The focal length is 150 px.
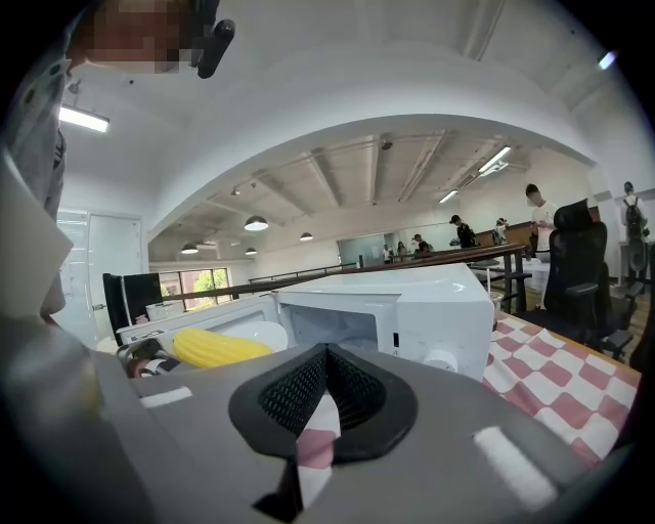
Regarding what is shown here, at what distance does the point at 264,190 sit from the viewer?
333.1cm

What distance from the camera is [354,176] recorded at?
12.075 ft

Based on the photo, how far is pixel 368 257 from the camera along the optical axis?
189.98 inches

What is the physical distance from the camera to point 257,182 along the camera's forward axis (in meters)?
2.978

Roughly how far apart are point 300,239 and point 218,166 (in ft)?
12.319

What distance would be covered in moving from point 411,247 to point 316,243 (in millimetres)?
3067

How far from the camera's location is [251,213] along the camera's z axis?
12.877 feet

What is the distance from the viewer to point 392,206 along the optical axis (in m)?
4.696

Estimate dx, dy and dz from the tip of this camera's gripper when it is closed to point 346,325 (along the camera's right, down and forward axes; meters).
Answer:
(0.077, 0.194, 0.470)

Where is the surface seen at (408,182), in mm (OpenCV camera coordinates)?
(2340, -2337, 3903)

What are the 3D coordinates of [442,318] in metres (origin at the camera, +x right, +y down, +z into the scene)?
(0.109, 0.053, 0.123)

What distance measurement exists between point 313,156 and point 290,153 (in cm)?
176.5

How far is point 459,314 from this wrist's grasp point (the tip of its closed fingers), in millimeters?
127

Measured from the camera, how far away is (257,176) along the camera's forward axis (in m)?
2.713

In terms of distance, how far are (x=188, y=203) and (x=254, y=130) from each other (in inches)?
48.72

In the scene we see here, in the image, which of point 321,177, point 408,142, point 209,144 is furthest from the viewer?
point 321,177

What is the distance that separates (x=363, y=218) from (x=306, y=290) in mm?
4911

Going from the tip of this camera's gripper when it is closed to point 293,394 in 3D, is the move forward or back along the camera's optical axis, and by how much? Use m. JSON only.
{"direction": "back", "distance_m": 0.039}

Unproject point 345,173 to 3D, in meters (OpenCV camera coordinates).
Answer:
(0.424, -2.237, 3.530)

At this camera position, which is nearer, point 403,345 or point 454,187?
point 403,345

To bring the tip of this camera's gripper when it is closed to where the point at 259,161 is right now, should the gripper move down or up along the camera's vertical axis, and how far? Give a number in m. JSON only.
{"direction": "up", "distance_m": 1.013}

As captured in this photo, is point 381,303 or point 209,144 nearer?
point 381,303

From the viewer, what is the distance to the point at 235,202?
3457 mm

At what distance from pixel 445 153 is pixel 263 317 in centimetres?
450.8

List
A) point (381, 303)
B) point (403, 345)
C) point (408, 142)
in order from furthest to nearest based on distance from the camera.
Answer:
point (408, 142) → point (381, 303) → point (403, 345)

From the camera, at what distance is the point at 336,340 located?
482 mm

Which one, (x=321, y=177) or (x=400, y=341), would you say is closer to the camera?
(x=400, y=341)
